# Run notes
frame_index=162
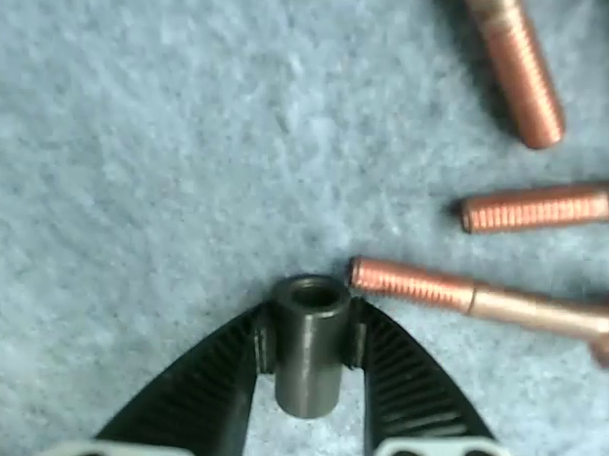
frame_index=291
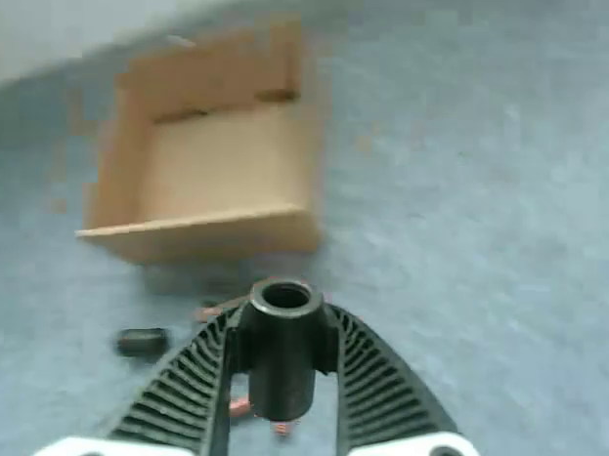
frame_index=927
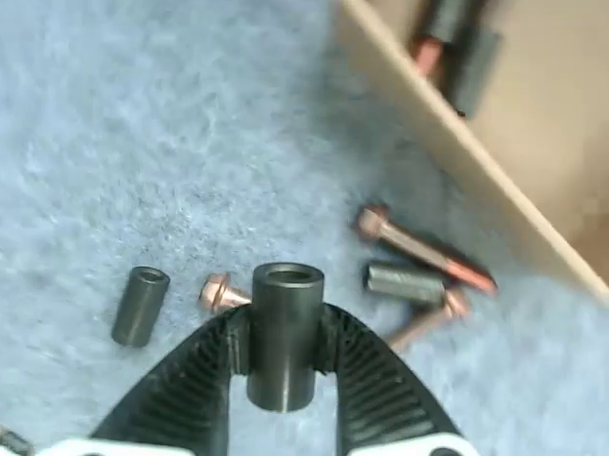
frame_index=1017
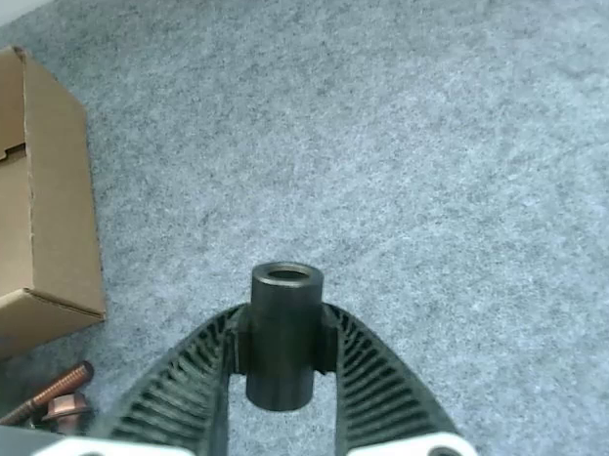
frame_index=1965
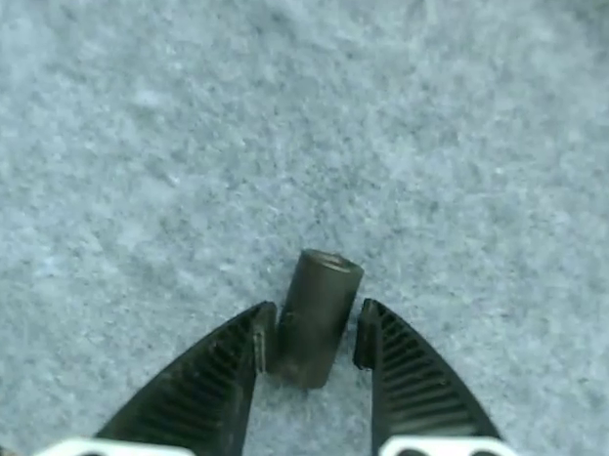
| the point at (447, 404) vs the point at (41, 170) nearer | the point at (447, 404) |
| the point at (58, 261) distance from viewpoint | 13.9 centimeters |
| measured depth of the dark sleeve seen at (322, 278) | 10.9 centimeters |
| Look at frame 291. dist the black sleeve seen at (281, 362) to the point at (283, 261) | 18.2 centimeters |
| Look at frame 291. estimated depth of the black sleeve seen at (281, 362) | 10.6 centimeters |
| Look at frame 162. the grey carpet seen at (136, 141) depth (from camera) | 11.2 centimeters |
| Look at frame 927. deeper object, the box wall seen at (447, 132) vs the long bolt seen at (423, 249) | the long bolt |
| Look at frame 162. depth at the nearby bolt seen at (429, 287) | 11.5 centimeters |
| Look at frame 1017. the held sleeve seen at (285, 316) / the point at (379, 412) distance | 3.1 centimeters |
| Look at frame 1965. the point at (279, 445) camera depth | 13.4 centimeters |
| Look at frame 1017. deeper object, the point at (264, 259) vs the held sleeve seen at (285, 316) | the point at (264, 259) |
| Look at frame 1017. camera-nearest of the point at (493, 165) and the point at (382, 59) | the point at (493, 165) |
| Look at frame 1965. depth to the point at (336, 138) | 12.4 centimeters |
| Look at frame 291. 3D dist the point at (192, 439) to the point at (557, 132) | 27.1 centimeters |
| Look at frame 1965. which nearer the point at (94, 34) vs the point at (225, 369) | the point at (225, 369) |
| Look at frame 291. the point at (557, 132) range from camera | 26.5 centimeters |
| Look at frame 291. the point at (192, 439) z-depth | 7.7 centimeters |
